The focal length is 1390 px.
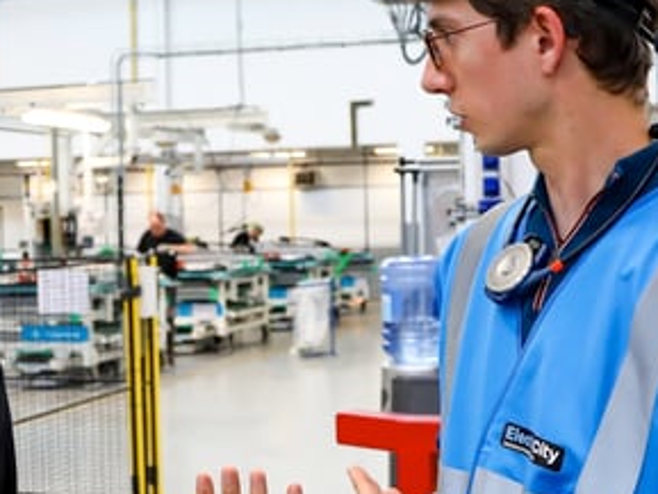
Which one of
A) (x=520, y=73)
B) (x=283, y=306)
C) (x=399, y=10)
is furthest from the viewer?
(x=283, y=306)

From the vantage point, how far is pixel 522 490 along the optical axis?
1.27m

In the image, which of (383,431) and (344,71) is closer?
(383,431)

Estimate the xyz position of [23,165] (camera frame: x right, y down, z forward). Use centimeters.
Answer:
(-534, -144, 2410)

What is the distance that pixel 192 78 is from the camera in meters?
22.8

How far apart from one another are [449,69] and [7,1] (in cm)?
2279

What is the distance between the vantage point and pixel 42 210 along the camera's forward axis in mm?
15030

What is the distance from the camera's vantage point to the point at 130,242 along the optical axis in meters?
22.1

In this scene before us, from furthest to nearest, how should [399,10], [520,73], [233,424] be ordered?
[233,424], [399,10], [520,73]

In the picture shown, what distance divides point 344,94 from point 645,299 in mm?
21501

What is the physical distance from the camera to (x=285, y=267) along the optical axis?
1893cm

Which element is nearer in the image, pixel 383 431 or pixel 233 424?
pixel 383 431

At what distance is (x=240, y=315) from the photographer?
1674 centimetres

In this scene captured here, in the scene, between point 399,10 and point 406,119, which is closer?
point 399,10

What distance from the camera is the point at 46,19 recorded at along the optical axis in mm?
22874

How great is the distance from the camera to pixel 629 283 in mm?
1250

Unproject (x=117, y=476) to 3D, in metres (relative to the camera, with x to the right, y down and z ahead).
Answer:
(-1.32, 1.44, 8.53)

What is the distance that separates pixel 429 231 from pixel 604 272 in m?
5.38

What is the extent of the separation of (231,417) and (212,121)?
5.52 m

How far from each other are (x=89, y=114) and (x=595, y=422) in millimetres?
13083

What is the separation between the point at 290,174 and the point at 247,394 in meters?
12.6

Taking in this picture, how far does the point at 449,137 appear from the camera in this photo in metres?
20.1

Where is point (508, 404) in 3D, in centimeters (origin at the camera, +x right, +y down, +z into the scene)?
(17, 15, 130)
